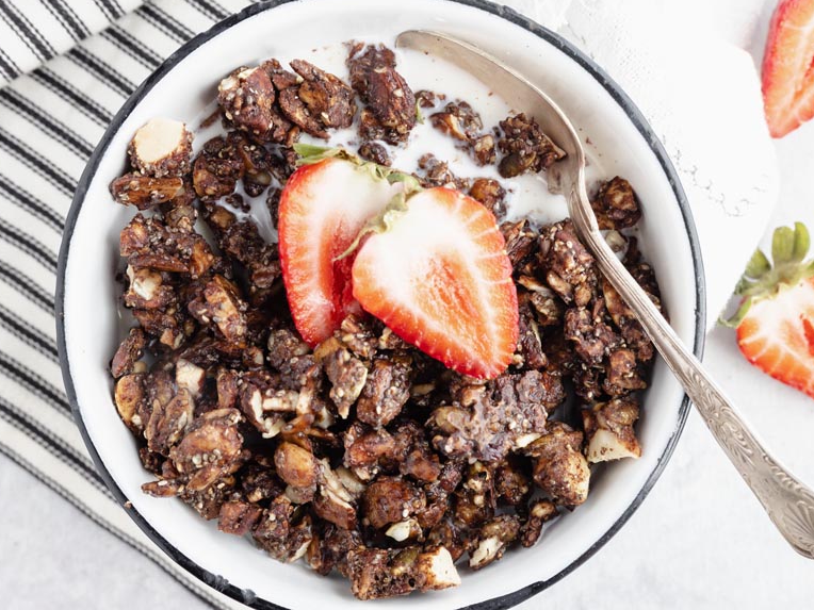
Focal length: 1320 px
Can you tell how far the cereal piece located at (492, 418) is from the camera?
Looks like 31.0 cm.
Give me the width of the nut piece located at (612, 430), please.
1.3 cm
Does the strawberry half located at (442, 282) surpass 2 cm in width? True or false?
true
Estimate the distance between the camera and the nut piece located at (612, 430).
The depth is 32.3 cm.
What distance separates the silver spoon located at (703, 393) from the camera?
Maybe 31.0 cm.
What is the real-world size of the sliced strawberry located at (323, 238) at its longest?
About 4.5 cm, I think.
how long is the cereal piece located at (492, 418)
Around 2.9 cm long.
